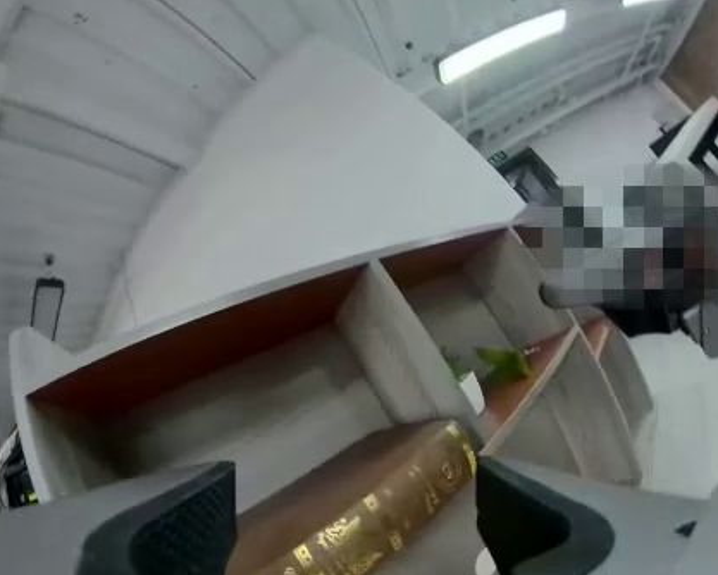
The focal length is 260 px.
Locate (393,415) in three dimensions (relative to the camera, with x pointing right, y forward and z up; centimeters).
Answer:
(4.4, 29.6, -16.0)

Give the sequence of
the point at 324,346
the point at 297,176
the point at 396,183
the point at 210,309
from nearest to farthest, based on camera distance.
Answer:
the point at 210,309
the point at 324,346
the point at 396,183
the point at 297,176

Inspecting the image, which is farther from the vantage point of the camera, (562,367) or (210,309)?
(562,367)

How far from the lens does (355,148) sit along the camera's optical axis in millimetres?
909

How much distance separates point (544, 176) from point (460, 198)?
3368 mm

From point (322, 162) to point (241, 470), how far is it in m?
0.990

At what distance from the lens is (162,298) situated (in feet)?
4.101

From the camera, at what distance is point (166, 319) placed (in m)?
0.158

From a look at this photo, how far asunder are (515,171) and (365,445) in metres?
4.385

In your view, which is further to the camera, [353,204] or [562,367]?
[353,204]

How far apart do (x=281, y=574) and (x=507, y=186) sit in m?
0.902

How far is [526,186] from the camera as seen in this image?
3526mm

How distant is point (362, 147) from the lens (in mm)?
901

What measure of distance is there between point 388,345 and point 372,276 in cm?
7.3

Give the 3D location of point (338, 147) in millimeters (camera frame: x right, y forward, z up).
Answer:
(-75, 939, 526)

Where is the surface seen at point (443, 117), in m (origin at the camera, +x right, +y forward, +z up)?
(0.775, 2.252, 1.616)

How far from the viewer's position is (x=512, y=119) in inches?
109.72

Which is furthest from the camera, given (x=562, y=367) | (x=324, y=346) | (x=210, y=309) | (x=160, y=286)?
(x=160, y=286)

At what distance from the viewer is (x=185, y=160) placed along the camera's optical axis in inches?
49.60

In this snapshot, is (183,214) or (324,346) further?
(183,214)

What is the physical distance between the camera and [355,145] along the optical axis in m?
0.912

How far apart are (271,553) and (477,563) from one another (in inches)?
13.54

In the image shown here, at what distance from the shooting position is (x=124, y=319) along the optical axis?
1443mm
